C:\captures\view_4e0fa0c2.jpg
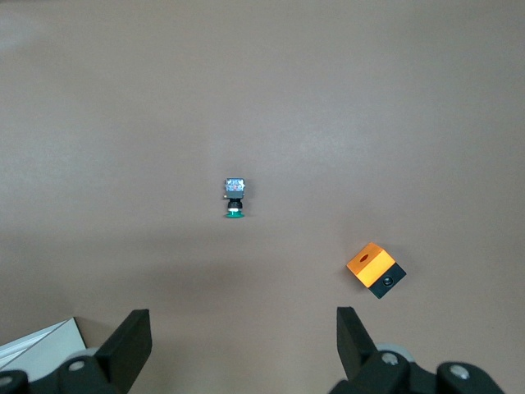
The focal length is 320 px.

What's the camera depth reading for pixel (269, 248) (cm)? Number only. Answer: 65.7
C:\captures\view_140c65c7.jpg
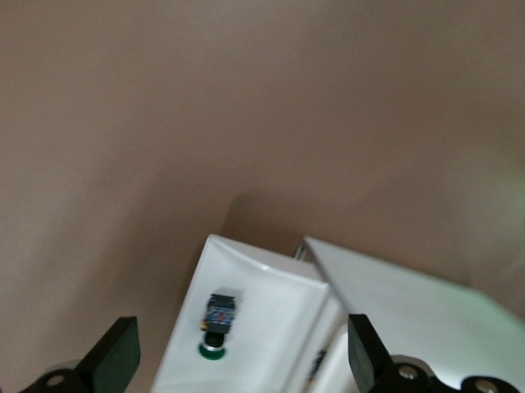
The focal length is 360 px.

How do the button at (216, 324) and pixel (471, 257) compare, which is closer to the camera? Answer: button at (216, 324)
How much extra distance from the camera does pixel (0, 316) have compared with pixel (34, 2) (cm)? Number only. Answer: 11.0
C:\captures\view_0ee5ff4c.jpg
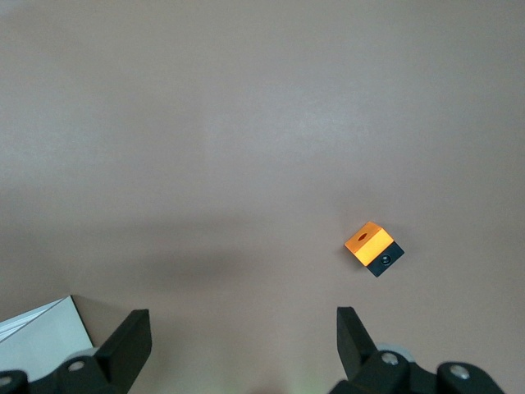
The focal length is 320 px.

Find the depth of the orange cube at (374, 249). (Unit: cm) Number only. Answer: 58.5
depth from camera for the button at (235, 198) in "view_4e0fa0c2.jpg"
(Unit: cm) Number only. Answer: 62.5
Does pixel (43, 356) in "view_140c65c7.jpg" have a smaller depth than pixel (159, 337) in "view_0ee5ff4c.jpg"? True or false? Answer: true
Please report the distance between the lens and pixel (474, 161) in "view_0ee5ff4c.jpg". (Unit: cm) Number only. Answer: 63.5
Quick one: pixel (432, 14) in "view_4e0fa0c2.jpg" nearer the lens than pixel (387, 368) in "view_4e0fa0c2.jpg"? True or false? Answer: false
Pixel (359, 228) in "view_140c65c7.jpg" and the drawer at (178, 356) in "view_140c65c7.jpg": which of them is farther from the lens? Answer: pixel (359, 228) in "view_140c65c7.jpg"
